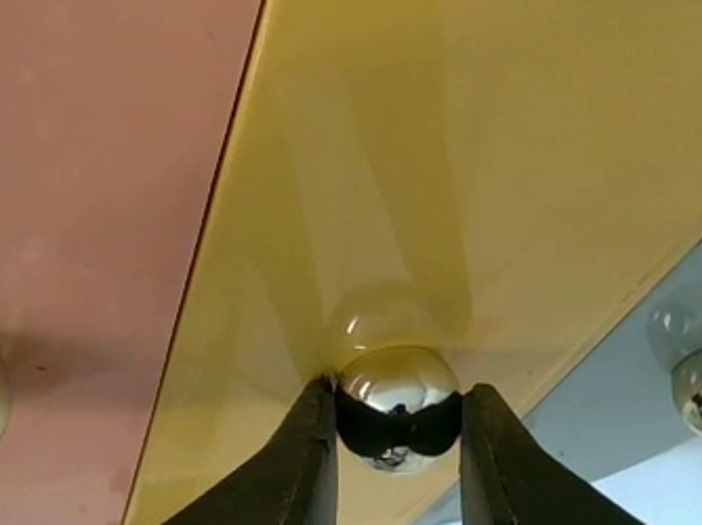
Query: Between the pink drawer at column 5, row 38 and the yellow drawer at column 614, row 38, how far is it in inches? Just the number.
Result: 2.6
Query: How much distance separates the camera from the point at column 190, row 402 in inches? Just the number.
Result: 5.6
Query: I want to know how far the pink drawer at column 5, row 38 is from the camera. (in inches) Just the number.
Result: 3.4
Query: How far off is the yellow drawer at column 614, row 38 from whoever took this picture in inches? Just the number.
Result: 3.8
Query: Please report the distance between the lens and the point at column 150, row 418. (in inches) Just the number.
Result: 5.7
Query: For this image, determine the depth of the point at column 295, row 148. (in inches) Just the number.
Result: 4.0
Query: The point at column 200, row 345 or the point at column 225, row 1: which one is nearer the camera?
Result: point at column 225, row 1
